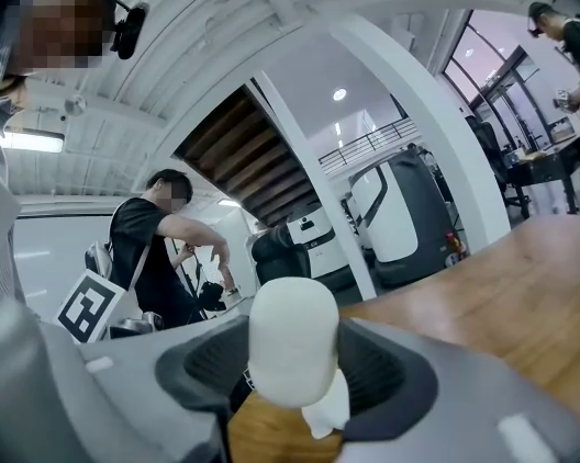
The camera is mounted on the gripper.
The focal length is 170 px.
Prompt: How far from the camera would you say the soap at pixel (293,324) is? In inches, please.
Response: Around 3.3 in.

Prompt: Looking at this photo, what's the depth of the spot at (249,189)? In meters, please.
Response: I'd estimate 2.592 m.

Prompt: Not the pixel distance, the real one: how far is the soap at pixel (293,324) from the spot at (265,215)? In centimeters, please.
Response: Approximately 311.9 cm.

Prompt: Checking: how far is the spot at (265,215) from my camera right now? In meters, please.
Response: Looks like 3.145 m.

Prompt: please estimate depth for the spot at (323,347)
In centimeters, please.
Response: Approximately 8.1 cm.

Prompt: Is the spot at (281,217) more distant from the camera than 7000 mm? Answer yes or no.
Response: no

